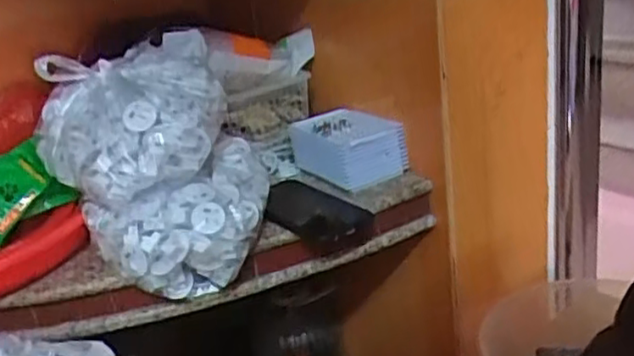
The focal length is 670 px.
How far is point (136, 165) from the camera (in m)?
0.61
